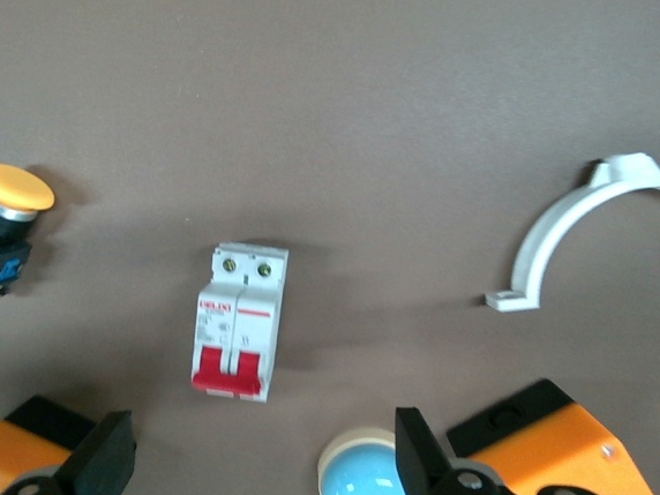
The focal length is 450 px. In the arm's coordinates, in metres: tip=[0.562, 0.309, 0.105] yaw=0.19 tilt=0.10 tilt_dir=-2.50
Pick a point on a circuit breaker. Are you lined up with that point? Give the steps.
Circuit breaker: pixel (239, 323)
Spot straight below the gripper: (289, 325)
Gap right in the image ≈ -0.017 m
Gap up in the image ≈ 0.022 m
Image right, in the arm's axes = (cos(yaw), sin(yaw)) = (cos(0.19), sin(0.19)) = (0.982, 0.189)
Image up, in the arm's axes = (-sin(yaw), cos(yaw)) = (-0.189, 0.982)
Move = gap right · image right + gap up · image up = -0.017 · (0.982, 0.189) + 0.022 · (-0.189, 0.982) = (-0.021, 0.018) m
Target = tip + move = (0.562, 0.309) + (-0.021, 0.018) = (0.541, 0.327) m
Distance to move = √((-0.021)² + 0.018²) = 0.028 m
Lined up (within 0.02 m)? 0.028 ≥ 0.02, so no
